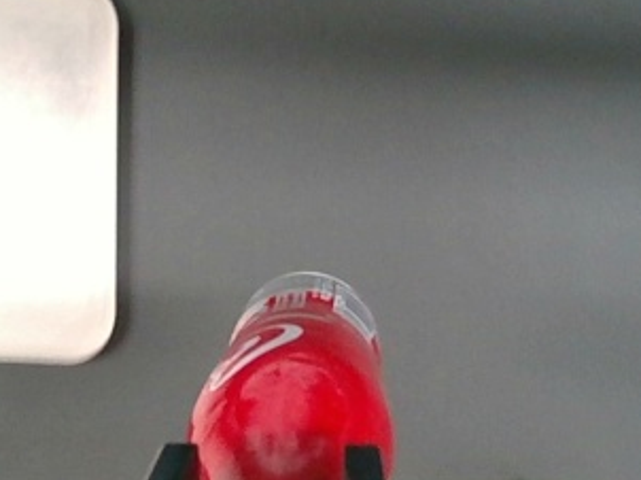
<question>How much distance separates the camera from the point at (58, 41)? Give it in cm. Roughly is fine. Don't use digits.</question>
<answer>fifty-six centimetres</answer>
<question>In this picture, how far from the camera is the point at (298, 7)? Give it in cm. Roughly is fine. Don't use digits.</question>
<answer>fifty-six centimetres</answer>
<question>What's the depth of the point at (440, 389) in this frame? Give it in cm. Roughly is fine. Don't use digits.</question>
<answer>fifty-nine centimetres</answer>
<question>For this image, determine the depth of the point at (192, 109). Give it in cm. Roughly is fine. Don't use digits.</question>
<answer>fifty-seven centimetres</answer>
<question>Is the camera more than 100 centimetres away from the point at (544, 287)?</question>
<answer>no</answer>
